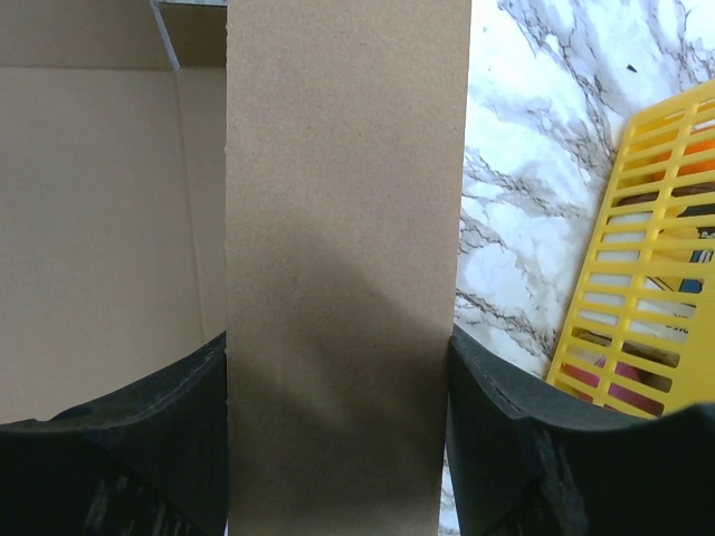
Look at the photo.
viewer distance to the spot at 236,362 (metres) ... 0.112
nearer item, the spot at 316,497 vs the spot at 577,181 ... spot at 316,497
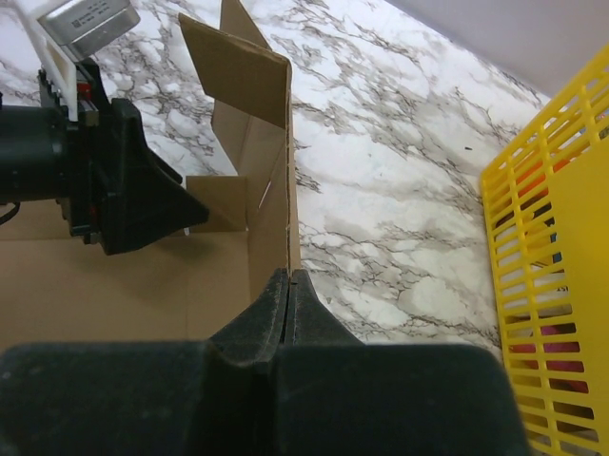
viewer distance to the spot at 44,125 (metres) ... 0.210
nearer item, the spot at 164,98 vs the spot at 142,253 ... spot at 142,253
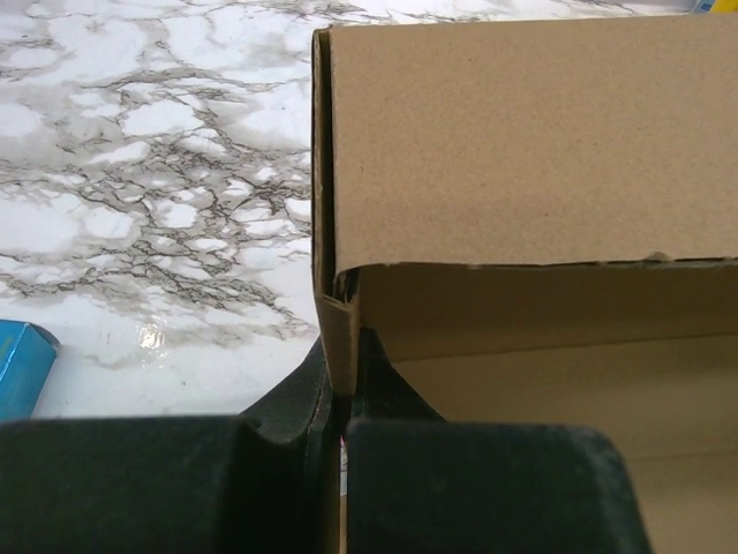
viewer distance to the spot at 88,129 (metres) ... 0.335
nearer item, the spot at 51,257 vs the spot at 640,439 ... spot at 640,439
